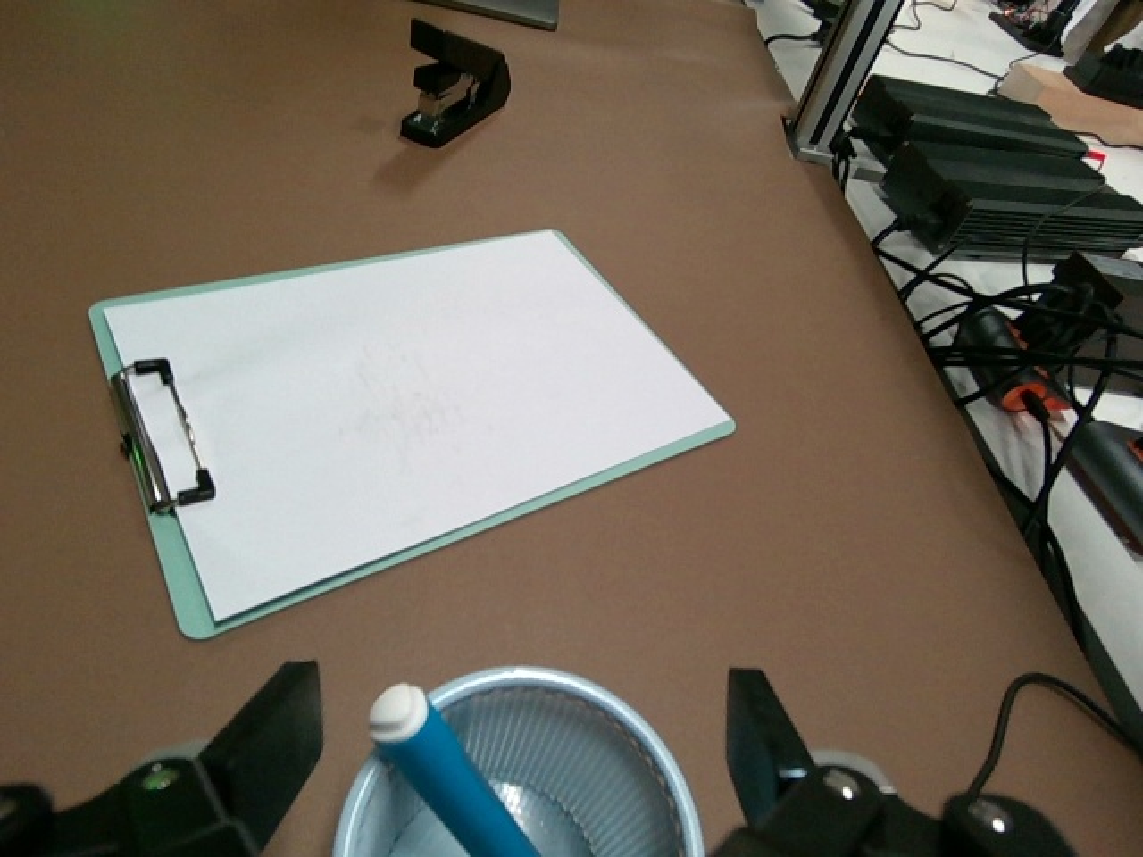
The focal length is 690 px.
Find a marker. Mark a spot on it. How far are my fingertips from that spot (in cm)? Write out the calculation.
Where the fingertips would meet: pixel (530, 683), depth ≈ 16.4 cm
Marker: pixel (440, 766), depth ≈ 16.7 cm
Forward = object depth − fingertip depth = 16.7 − 16.4 = 0.3 cm
Right of the fingertips ≈ -2.2 cm
Down from the fingertips ≈ 2.2 cm
Total distance = √(forward² + right² + down²) = √(0.3² + (-2.2)² + 2.2²) = 3.1 cm
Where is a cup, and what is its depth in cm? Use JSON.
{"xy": [615, 716], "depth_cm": 19.1}
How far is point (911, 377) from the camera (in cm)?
50.4
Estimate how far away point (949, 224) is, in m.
0.64
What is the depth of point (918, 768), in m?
0.30
